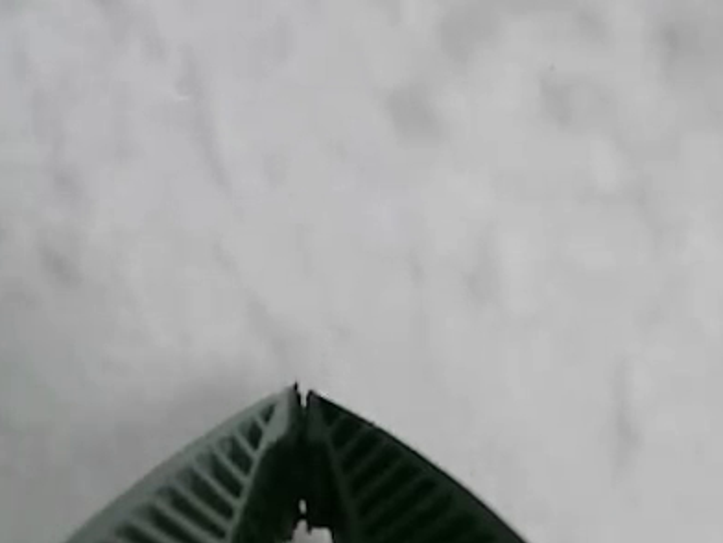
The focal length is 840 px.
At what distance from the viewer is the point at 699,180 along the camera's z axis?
123 mm

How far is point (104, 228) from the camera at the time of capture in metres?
0.14

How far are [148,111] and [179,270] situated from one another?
0.03 meters

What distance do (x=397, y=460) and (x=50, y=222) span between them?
0.07 m

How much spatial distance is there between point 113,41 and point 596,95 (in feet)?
0.26

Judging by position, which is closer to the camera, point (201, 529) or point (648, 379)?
point (201, 529)

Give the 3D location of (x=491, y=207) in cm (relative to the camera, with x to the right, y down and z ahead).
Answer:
(2.0, -1.0, 12.6)

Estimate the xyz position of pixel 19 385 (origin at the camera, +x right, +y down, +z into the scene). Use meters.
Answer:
(-0.056, 0.018, 0.136)

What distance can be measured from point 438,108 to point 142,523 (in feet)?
0.24

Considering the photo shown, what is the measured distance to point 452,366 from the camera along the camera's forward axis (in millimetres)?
126

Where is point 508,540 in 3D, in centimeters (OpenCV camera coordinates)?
(1.6, 3.0, 9.5)

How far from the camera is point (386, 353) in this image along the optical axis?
5.01 inches

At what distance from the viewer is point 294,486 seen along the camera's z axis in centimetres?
11.5

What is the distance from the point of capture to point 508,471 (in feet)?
0.41

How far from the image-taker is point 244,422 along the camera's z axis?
4.55 inches

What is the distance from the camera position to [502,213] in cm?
12.6

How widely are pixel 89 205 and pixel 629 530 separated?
96 millimetres

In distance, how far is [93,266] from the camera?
0.14 meters

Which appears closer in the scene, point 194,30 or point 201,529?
point 201,529

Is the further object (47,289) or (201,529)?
(47,289)

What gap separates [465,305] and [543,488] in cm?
2.8
